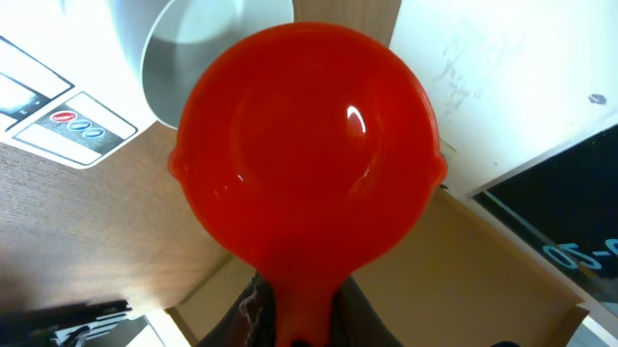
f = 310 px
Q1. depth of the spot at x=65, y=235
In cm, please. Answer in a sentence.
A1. The estimated depth of the spot at x=65, y=235 from the camera is 33.7cm.

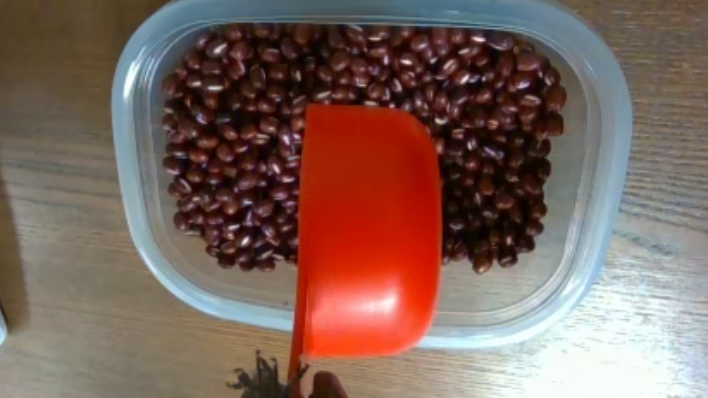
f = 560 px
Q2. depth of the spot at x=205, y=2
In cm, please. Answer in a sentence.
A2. The estimated depth of the spot at x=205, y=2 from the camera is 16.6cm.

